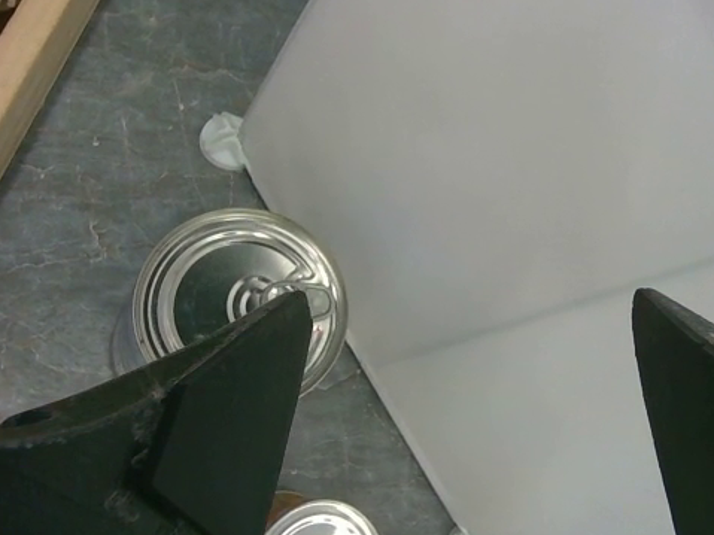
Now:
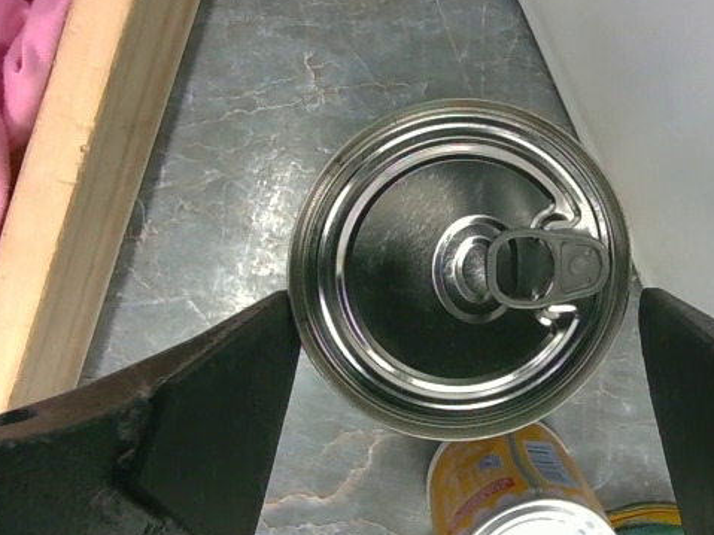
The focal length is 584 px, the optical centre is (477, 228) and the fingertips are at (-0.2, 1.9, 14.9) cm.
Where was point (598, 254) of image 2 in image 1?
[328, 295]
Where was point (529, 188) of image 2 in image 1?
[283, 260]
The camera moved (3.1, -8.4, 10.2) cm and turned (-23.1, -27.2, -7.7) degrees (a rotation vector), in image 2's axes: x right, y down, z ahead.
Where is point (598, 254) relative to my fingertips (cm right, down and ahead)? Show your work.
In image 1: (328, 295)
Lens distortion: small
Corrected for the turn = (328, 295) rotated by (23.1, 27.2, 7.7) degrees = (622, 49)
Parallax in y = 49 - 254 = -205 px
Pixels from centre = 49 - 228 = -179 px
Depth = (focal length * move down - pixels from centre * move ahead) / parallax = (584 * (-8.4) - (-179) * 10.2) / (-205) = (-4905.6 - (-1825.8)) / (-205) = -3079.8 / (-205) = 15.0 cm
Right of the camera = (x - centre x) * depth / focal length = (598 - 477) * 15.0 / 584 = 3.1 cm
Down from the camera = (y - centre y) * depth / focal length = (254 - 228) * 15.0 / 584 = 0.7 cm
Offset = (right, down, depth) - fingertips = (3.1, 0.7, 15.0) - (-0.2, 1.9, 14.9) = (3.3, -1.2, 0.1) cm
Would the fingertips close on that exact spot? maybe
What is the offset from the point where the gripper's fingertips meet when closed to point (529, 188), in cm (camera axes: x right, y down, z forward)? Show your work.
In image 1: (283, 260)
Lens distortion: small
Corrected for the turn = (283, 260) rotated by (23.1, 27.2, 7.7) degrees = (582, 7)
Parallax in y = 7 - 188 = -181 px
Pixels from centre = 7 - 228 = -221 px
Depth = (focal length * move down - pixels from centre * move ahead) / parallax = (584 * (-8.4) - (-221) * 10.2) / (-181) = (-4905.6 - (-2254.2)) / (-181) = -2651.4 / (-181) = 14.6 cm
Right of the camera = (x - centre x) * depth / focal length = (529 - 477) * 14.6 / 584 = 1.3 cm
Down from the camera = (y - centre y) * depth / focal length = (188 - 228) * 14.6 / 584 = -1.0 cm
Offset = (right, down, depth) - fingertips = (1.3, -1.0, 14.6) - (-0.2, 1.9, 14.9) = (1.5, -2.9, -0.3) cm
Would the fingertips close on that exact spot? no
